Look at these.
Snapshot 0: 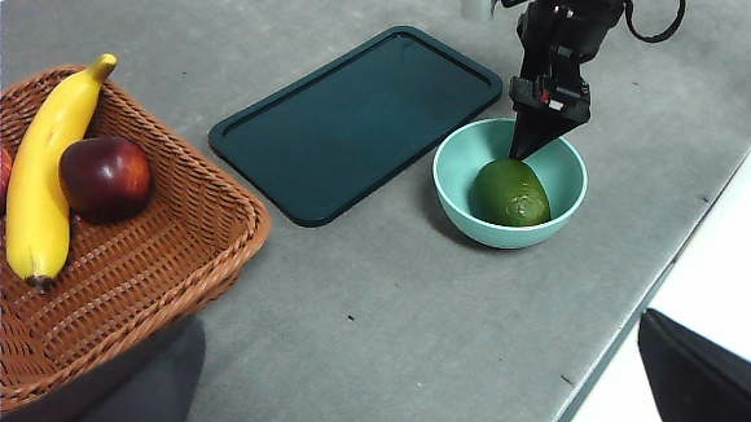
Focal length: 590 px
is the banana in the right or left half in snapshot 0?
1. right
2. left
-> 2.
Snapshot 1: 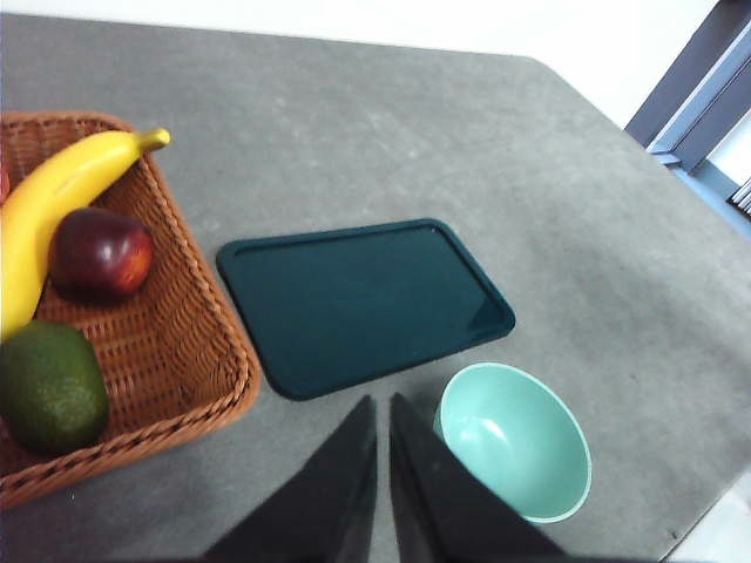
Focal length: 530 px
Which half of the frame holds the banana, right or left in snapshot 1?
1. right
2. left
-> 2.
